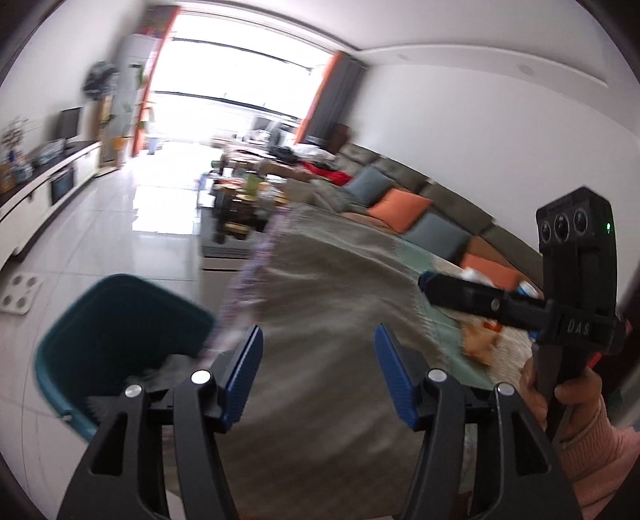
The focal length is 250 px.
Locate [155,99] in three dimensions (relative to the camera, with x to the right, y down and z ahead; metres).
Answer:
(-2.937, -2.942, 2.829)

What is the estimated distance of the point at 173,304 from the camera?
0.25 metres

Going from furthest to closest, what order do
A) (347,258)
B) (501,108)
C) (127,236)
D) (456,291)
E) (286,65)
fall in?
(286,65)
(501,108)
(127,236)
(347,258)
(456,291)

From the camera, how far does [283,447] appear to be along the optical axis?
119 mm

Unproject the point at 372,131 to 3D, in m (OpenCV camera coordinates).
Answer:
(0.681, -1.797, 2.900)

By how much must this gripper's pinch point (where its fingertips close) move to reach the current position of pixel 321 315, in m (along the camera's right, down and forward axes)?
(0.000, 0.012, 0.103)

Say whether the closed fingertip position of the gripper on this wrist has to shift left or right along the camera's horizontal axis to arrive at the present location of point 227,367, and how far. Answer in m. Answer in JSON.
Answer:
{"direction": "left", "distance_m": 0.036}

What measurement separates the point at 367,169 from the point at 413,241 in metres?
1.06

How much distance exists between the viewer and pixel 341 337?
211 mm

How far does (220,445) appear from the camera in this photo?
0.342ft

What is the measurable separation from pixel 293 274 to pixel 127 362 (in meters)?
0.28

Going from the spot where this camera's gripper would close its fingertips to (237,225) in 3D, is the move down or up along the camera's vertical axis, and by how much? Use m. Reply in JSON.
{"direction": "up", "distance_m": 0.207}

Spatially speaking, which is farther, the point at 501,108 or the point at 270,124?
the point at 270,124

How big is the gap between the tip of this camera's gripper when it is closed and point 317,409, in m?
0.07

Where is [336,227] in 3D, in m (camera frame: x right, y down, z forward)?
(0.027, -0.070, 0.443)

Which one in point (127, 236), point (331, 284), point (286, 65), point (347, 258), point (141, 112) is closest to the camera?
point (331, 284)

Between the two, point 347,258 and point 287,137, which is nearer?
point 347,258

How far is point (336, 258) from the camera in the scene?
32.3 centimetres

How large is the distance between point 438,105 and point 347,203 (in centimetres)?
161.9

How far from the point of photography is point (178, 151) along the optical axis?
3.17 m

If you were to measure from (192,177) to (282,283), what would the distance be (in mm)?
2837

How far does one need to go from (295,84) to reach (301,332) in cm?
513.8

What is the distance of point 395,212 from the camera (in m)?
1.91

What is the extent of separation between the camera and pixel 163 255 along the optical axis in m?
1.26

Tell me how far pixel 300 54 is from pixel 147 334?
4792mm

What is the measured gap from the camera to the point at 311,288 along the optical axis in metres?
0.26

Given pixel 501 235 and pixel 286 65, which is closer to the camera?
pixel 501 235
